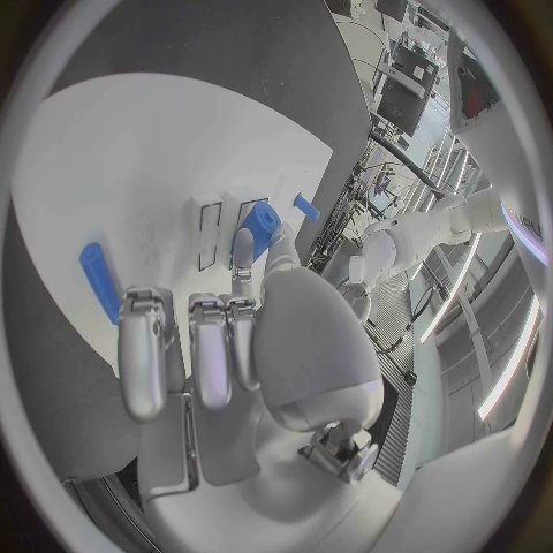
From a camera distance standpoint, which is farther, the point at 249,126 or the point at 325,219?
the point at 325,219

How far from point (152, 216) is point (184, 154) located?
0.123ft

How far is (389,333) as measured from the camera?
1.659 m

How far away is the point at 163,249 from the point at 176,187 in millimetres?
40

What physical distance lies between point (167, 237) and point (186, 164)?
0.045 meters

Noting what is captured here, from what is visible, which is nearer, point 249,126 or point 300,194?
point 249,126

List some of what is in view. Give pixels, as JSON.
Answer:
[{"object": "blue peg", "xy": [97, 278]}]

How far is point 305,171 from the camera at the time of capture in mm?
212

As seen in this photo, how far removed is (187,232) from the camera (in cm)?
11.3

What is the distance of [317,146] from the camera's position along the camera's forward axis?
19.8cm

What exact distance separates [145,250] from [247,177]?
0.323 feet

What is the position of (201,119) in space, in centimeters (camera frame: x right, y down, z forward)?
(-4.3, -7.7, 7.1)

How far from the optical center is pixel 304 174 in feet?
0.706

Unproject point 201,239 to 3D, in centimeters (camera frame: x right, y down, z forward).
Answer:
(-5.7, -2.4, 11.7)

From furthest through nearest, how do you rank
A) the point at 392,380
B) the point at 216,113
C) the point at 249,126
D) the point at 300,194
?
the point at 392,380 > the point at 300,194 > the point at 249,126 > the point at 216,113

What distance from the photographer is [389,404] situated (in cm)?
101.6

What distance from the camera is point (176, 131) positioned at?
6.4 centimetres

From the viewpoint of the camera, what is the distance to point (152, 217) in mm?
81
